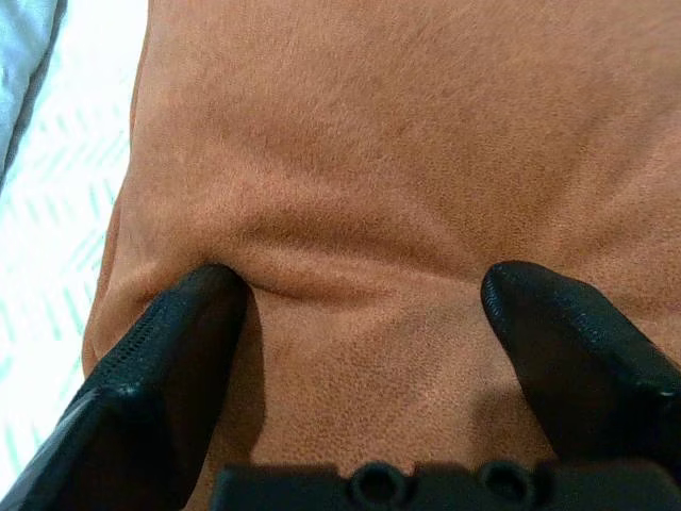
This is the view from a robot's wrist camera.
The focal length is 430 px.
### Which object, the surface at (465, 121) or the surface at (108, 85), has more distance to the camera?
surface at (108, 85)

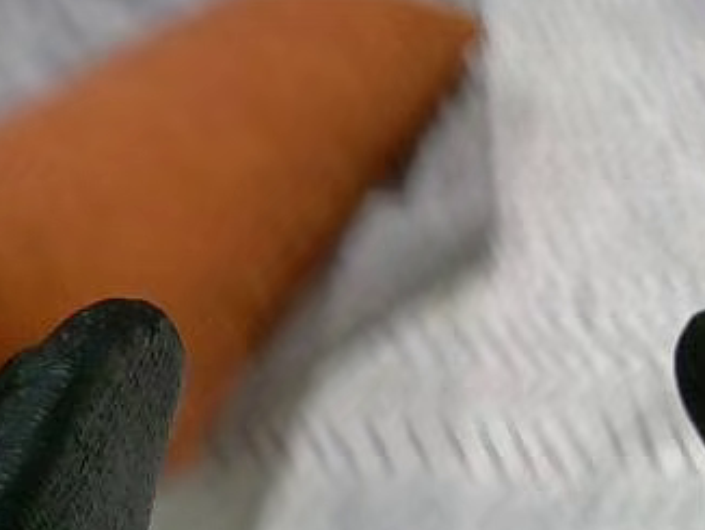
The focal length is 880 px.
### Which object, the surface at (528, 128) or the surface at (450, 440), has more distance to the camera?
surface at (528, 128)

